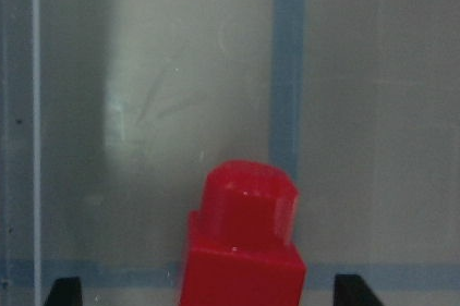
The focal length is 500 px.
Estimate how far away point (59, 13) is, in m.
0.159
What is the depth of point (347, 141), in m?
0.164
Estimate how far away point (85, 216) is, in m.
0.168
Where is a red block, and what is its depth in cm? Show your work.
Pixel: (244, 267)
Edges: (186, 264), (303, 280)
Span in the image = √((303 − 186)² + (280 − 264)²) = 118 px
Physical span ≈ 3.1 cm
Depth = focal length × physical span ÷ span in the image = 500 × 3.1 ÷ 118 = 13.1 cm
